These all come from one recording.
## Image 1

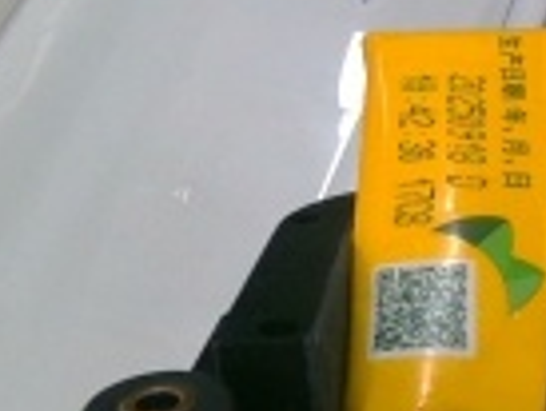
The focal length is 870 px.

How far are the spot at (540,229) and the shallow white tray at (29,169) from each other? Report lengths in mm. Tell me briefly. My estimate is 272 mm.
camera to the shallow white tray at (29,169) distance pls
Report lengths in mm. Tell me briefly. Approximately 339 mm.
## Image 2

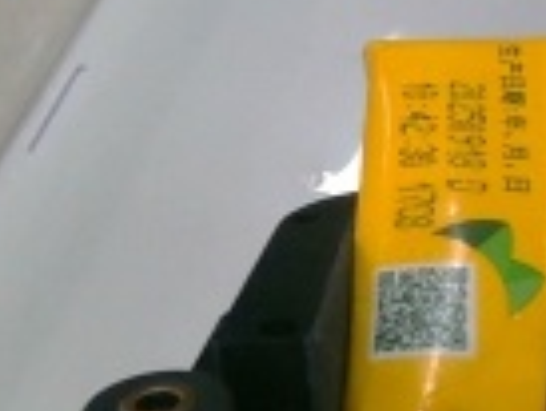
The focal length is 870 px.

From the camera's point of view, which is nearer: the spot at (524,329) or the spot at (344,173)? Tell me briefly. That would be the spot at (524,329).
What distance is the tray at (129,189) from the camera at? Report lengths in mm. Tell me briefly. Around 289 mm.
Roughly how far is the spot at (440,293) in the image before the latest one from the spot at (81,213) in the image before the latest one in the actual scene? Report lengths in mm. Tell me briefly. The distance is about 250 mm.
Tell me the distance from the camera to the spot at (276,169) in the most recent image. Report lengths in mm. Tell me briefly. Around 285 mm.
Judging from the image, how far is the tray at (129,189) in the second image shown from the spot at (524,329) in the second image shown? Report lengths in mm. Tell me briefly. Roughly 215 mm.
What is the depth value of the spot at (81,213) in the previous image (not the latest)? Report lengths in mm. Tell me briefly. Around 327 mm.
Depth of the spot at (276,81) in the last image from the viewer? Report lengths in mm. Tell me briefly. I'd estimate 301 mm.
